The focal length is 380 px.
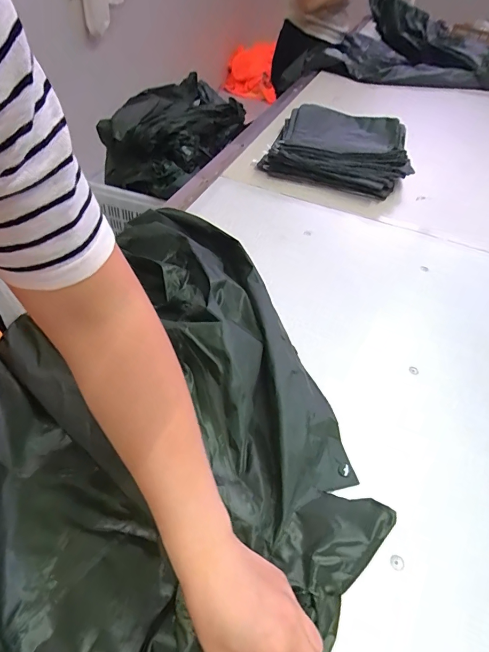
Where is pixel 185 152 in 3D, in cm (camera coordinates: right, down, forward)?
(-23.8, -70.1, 152.8)

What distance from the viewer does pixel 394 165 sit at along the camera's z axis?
808mm

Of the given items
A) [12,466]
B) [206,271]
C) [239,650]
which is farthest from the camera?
[206,271]

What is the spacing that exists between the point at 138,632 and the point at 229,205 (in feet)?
2.27

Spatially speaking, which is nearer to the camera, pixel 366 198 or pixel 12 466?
pixel 12 466

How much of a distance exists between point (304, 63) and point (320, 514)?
169.4 centimetres

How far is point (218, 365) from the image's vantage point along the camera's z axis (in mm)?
437

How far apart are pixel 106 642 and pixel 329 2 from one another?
2033mm

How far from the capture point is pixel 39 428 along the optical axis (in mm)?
409

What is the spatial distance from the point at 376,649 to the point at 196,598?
0.598ft

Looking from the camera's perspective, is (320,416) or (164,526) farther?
(320,416)

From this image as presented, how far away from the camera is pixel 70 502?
0.37m

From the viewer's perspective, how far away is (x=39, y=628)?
0.31 metres

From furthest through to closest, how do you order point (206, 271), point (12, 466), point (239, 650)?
1. point (206, 271)
2. point (12, 466)
3. point (239, 650)

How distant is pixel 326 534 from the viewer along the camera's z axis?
34.3 cm

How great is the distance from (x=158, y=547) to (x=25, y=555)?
11.6 centimetres

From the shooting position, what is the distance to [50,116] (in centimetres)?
22.2

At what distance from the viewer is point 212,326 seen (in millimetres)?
442

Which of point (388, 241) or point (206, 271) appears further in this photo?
point (388, 241)

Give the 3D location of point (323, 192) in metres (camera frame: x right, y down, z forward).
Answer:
(0.170, -0.285, 0.811)

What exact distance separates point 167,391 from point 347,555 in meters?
0.22

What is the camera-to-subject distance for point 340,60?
4.797ft

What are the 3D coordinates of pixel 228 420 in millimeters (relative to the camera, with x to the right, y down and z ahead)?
(-18, 105, 420)
